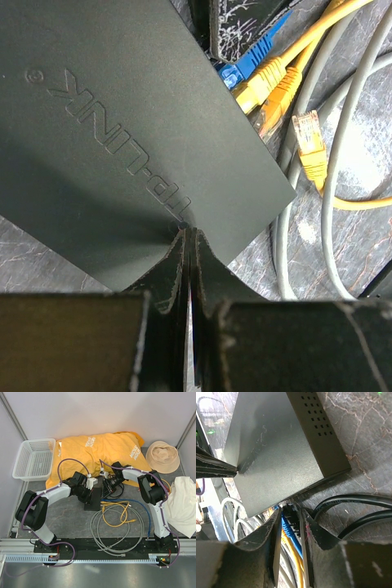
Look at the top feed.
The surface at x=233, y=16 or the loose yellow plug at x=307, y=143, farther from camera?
The loose yellow plug at x=307, y=143.
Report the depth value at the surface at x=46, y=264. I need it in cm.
Roughly 15.6 centimeters.
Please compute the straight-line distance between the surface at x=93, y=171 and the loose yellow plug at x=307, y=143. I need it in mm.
Roughly 105 millimeters.
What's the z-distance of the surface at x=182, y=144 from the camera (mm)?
Roughly 136 millimeters.
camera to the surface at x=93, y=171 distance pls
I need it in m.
Roughly 0.125 meters.
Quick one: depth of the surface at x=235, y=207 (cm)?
Roughly 15.9 centimeters.
